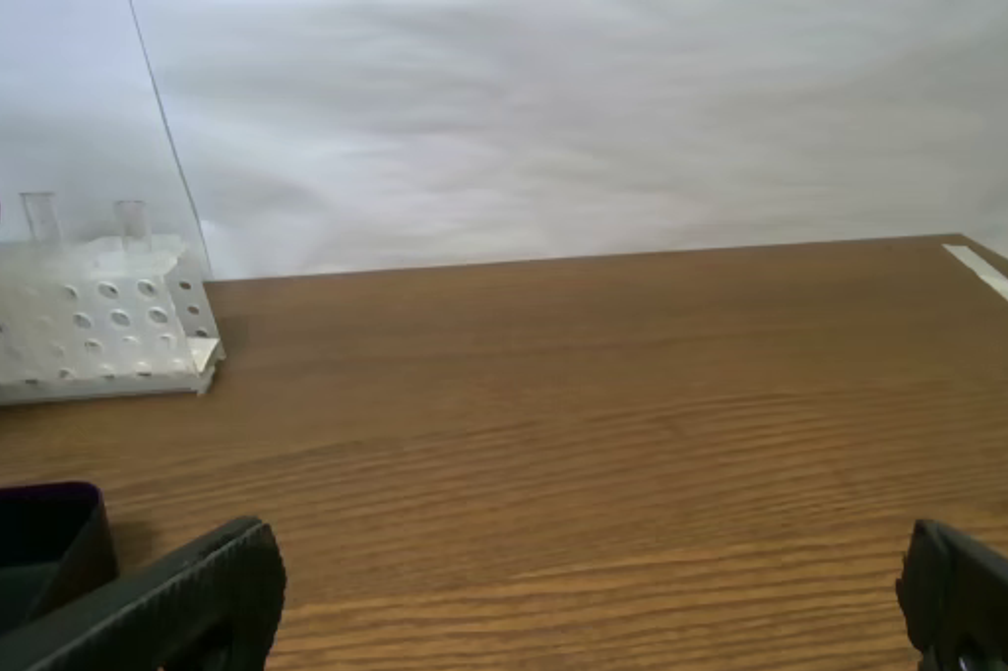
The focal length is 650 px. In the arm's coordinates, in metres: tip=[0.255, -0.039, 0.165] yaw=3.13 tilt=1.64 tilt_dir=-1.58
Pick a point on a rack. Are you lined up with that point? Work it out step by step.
Rack: pixel (91, 313)
Where the gripper would land if lowered vertically: below the picture
Offset right in the picture ~ -0.331 m
Offset up in the picture ~ 0.266 m
Picture right, in the arm's axes = (cos(yaw), sin(yaw)) = (cos(3.13), sin(3.13)) = (-1.000, 0.012)
Picture up, in the arm's axes = (-sin(yaw), cos(yaw)) = (-0.012, -1.000)
Move = offset right * picture right + offset up * picture up = -0.331 * (-1.000, 0.012) + 0.266 * (-0.012, -1.000) = (0.328, -0.270) m
Goal = tip + move = (0.255, -0.039) + (0.328, -0.270) = (0.583, -0.309) m
Length of the move = sqrt(0.328**2 + (-0.270)**2) = 0.425 m
Lined up (within 0.02 m)? 0.425 >= 0.02, so no
